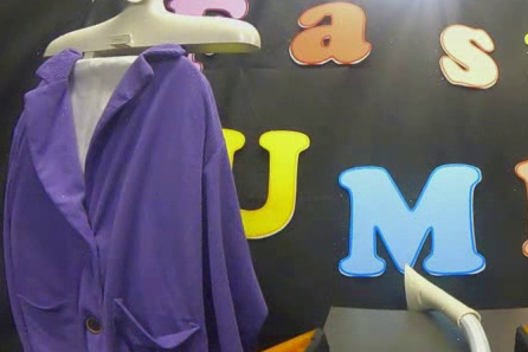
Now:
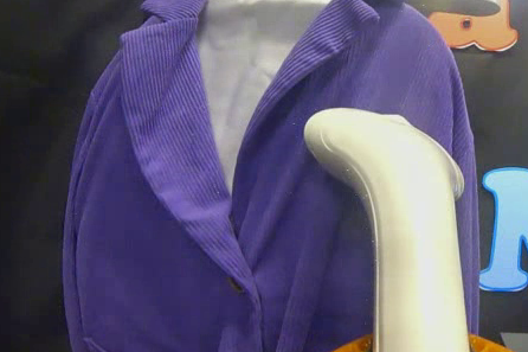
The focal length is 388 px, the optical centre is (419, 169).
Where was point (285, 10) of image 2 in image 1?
[115, 69]
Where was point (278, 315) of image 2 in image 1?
[105, 263]
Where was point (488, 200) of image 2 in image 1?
[340, 196]
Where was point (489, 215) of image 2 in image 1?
[343, 208]
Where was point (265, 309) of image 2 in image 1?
[99, 260]
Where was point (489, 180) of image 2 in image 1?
[343, 178]
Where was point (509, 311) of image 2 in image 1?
[372, 294]
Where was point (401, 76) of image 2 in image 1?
[167, 109]
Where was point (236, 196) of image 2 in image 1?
[86, 192]
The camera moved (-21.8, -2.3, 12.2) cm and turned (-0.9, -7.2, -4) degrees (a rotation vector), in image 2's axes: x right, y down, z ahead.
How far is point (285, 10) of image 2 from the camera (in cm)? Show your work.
Match in image 1: (115, 69)
Lens distortion: too large to triangulate
Depth ≈ 29.4 cm
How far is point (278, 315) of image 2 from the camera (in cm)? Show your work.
Match in image 1: (105, 263)
Lens distortion: too large to triangulate
Depth ≈ 23.6 cm
